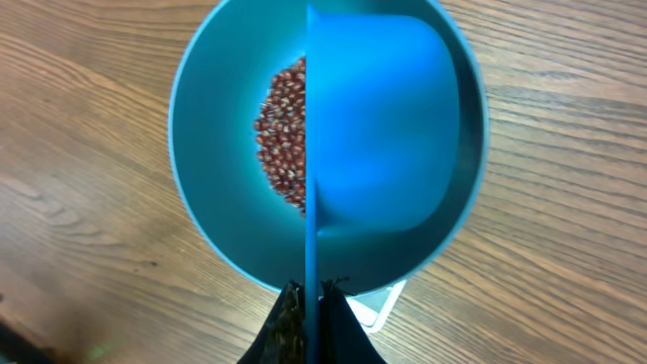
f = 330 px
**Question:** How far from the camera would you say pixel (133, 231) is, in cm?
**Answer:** That's 34.5 centimeters.

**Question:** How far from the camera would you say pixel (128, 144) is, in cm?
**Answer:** That's 33.3 centimeters.

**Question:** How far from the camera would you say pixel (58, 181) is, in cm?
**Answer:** That's 37.5 centimeters.

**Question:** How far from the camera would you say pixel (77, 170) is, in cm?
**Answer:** That's 36.3 centimeters.

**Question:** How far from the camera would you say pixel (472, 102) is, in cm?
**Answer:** That's 14.3 centimeters.

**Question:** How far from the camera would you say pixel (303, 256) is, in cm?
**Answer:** That's 20.2 centimeters.

